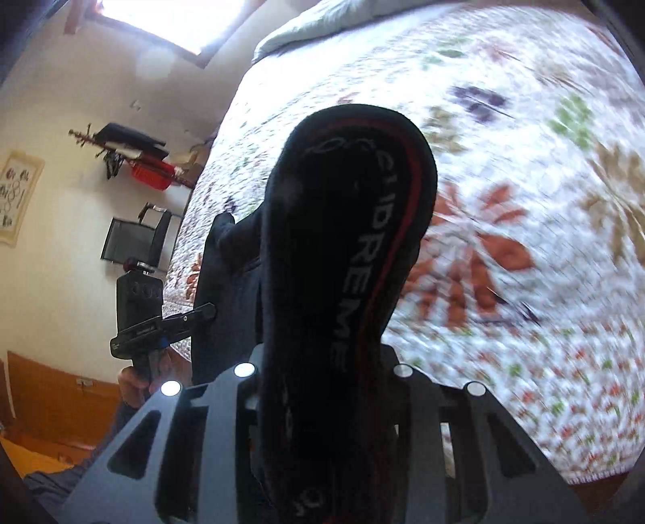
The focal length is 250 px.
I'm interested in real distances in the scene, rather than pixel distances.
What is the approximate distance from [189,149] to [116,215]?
1.160 meters

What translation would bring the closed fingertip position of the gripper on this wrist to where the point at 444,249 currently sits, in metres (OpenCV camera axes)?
(0.125, -0.053, 0.110)

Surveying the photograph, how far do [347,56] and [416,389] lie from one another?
0.835 metres

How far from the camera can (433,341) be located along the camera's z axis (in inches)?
8.57

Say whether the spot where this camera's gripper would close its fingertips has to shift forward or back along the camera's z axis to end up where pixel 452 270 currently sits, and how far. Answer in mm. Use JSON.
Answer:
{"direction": "forward", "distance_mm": 98}

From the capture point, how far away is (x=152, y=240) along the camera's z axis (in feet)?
6.110

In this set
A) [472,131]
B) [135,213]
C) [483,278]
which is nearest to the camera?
[483,278]

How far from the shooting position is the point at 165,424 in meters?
0.047

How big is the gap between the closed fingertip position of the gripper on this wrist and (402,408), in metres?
0.068

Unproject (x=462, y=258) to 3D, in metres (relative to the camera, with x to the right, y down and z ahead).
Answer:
(0.141, -0.006, 0.223)

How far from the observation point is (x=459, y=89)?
268mm

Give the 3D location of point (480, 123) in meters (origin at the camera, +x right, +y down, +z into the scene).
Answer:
(0.206, -0.187, 0.238)

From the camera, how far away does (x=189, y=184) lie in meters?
2.169

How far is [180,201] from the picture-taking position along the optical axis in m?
2.313

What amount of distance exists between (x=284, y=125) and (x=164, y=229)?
172.8cm

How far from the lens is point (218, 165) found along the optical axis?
90.2 cm

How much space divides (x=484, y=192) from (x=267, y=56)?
154.5 centimetres

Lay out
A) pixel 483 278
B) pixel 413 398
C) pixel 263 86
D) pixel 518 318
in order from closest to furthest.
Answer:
pixel 413 398, pixel 518 318, pixel 483 278, pixel 263 86

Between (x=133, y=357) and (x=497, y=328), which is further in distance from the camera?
(x=133, y=357)

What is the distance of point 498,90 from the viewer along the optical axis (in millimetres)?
219

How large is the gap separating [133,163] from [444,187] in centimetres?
256.6

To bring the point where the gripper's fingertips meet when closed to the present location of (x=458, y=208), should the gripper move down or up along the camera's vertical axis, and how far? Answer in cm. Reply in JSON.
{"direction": "up", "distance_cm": 9.9}

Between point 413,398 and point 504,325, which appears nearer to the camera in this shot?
point 413,398

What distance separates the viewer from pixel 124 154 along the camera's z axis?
59.12 inches

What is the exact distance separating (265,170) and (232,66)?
1.981 metres

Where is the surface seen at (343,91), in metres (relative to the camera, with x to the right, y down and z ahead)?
(0.047, -0.421, 0.493)

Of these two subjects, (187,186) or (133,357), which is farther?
(187,186)
